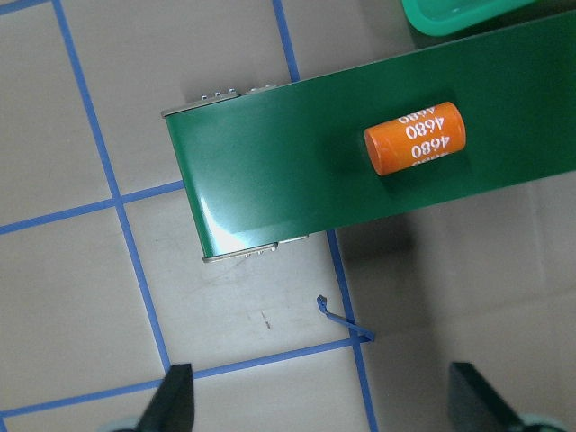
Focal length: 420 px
Prompt: In the eye-in-hand camera, how far vertically is the orange cylinder from the gripper's approach line?
Response: up by 10.9 cm

Prompt: Work out how far left or right the orange cylinder is from the claw.
Response: right by 11.0 cm

Prompt: How far must the jaws travel forward to reach the level of the orange cylinder?
Response: 22.0 cm

